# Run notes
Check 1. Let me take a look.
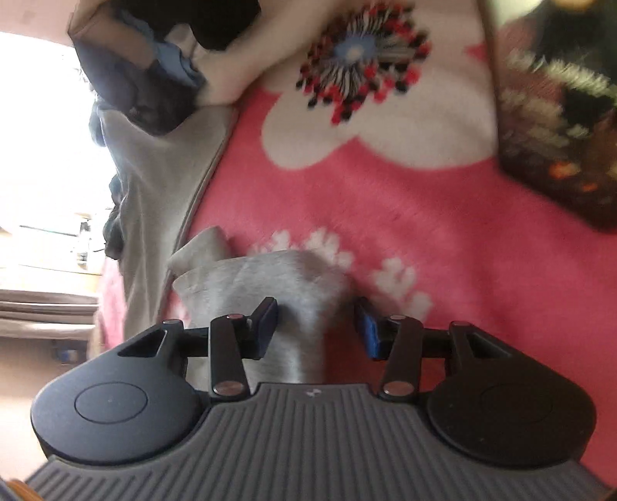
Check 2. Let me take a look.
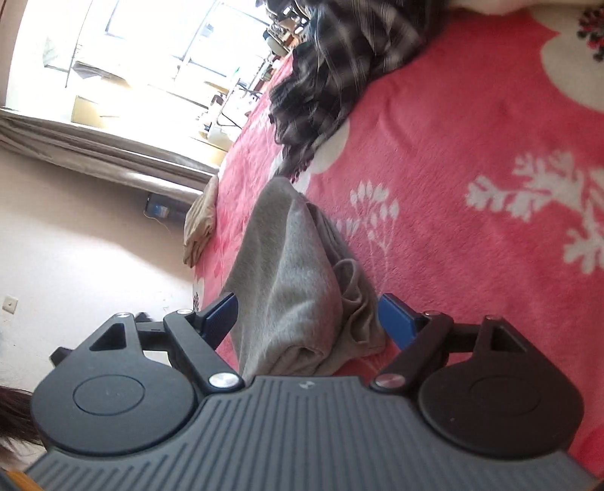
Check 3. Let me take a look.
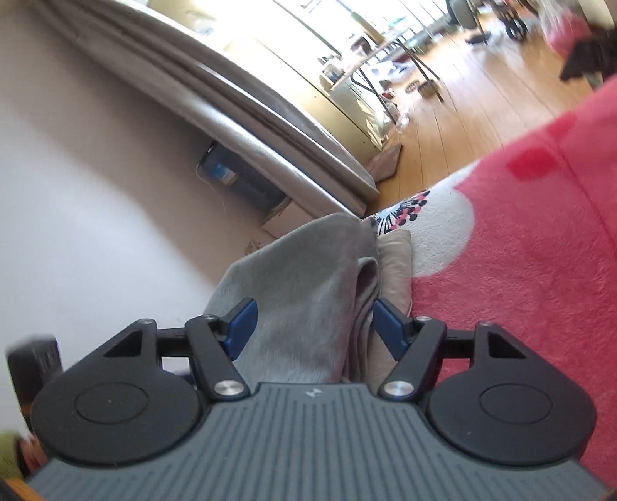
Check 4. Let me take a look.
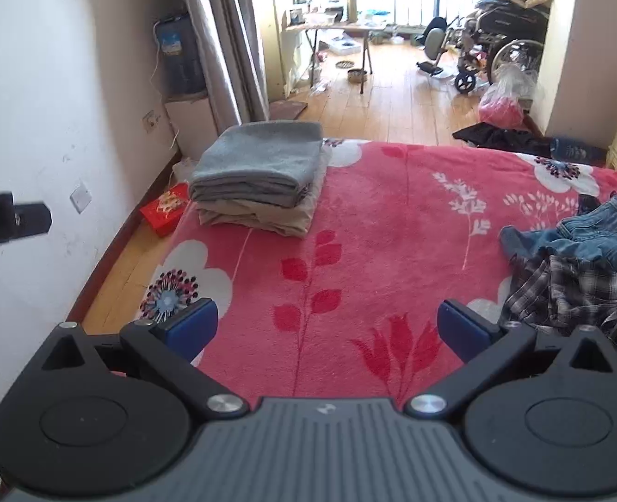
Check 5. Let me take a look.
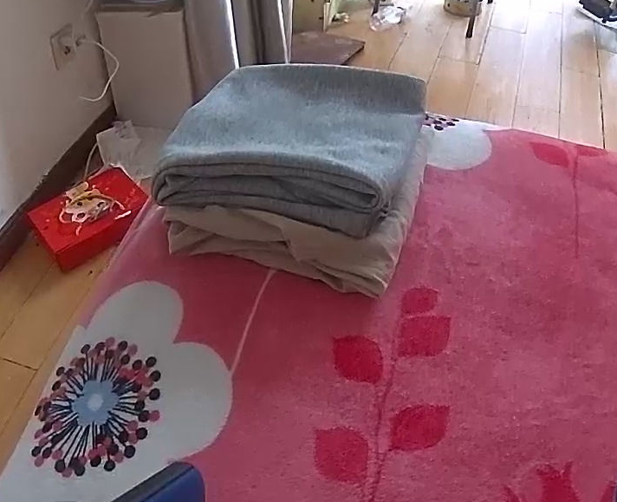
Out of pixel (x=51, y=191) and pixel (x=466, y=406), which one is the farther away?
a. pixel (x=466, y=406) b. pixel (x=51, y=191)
b. pixel (x=51, y=191)
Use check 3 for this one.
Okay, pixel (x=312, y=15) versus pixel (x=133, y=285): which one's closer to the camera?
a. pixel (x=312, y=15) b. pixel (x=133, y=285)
b. pixel (x=133, y=285)
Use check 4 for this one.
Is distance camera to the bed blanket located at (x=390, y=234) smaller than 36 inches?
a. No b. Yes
b. Yes
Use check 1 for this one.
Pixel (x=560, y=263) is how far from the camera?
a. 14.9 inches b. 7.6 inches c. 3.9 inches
c. 3.9 inches
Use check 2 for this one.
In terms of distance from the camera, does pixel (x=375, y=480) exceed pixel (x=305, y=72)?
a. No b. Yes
a. No
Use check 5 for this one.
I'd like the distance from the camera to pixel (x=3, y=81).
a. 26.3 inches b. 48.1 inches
b. 48.1 inches
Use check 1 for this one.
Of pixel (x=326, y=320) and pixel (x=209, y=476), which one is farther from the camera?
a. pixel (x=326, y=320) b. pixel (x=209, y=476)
a. pixel (x=326, y=320)
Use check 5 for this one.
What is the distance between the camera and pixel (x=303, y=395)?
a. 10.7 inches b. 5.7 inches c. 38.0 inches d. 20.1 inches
d. 20.1 inches
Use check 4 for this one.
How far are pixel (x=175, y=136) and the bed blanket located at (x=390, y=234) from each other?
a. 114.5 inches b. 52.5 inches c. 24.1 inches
b. 52.5 inches
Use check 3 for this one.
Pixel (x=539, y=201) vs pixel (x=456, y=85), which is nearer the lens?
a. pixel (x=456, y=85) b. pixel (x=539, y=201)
b. pixel (x=539, y=201)
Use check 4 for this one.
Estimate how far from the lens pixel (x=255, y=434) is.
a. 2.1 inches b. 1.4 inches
a. 2.1 inches
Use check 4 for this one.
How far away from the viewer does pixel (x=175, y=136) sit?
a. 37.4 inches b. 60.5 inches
b. 60.5 inches
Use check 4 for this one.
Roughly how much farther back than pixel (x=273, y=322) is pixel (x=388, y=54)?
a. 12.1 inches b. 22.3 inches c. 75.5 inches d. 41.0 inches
c. 75.5 inches
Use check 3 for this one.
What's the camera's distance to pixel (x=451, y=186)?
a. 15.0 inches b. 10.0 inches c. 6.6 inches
b. 10.0 inches
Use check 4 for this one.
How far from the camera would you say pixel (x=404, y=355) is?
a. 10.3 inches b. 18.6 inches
b. 18.6 inches
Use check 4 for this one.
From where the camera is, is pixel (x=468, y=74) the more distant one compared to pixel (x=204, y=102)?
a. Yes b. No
a. Yes
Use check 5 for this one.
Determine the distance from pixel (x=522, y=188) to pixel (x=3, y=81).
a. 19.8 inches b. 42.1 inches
b. 42.1 inches
